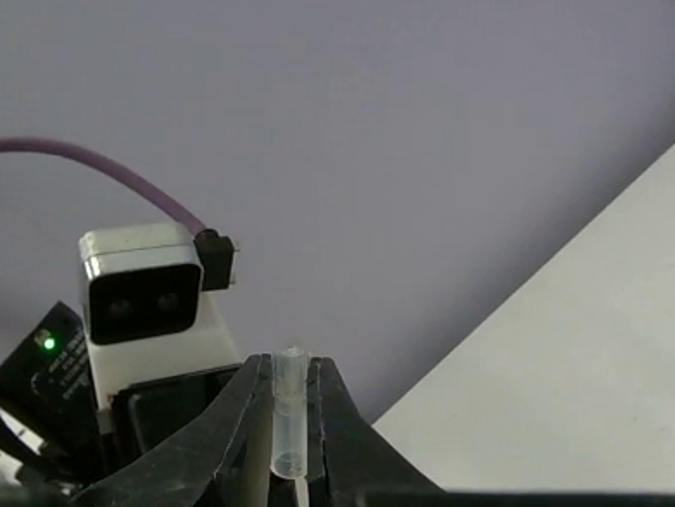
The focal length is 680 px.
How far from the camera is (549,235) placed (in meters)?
0.86

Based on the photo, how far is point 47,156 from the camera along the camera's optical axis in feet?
2.22

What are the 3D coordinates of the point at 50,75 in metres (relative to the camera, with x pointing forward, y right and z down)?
(0.664, -0.282, -0.176)

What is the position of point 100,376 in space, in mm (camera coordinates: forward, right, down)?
(251, -89, 47)

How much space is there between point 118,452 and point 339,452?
0.18 meters

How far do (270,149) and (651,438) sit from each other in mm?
463

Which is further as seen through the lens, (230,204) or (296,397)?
(230,204)

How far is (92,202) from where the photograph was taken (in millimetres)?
689

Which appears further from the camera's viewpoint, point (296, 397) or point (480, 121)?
point (480, 121)

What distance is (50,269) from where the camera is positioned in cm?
69.4

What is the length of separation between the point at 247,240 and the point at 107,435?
1.687 feet

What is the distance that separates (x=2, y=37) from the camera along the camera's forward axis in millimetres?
645

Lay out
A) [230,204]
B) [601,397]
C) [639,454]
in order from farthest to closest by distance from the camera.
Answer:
1. [230,204]
2. [601,397]
3. [639,454]

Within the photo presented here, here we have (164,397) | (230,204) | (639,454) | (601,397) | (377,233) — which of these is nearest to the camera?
(164,397)

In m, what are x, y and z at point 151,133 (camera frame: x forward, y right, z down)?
(0.702, -0.194, -0.124)

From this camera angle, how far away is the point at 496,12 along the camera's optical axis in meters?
0.78

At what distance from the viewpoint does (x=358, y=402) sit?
83.1 centimetres

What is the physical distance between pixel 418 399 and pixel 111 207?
15.46 inches

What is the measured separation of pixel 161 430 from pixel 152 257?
62 millimetres

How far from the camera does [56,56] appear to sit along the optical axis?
662mm

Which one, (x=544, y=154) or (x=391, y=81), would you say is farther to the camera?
(x=544, y=154)

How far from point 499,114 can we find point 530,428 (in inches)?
14.84

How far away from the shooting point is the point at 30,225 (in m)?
0.68
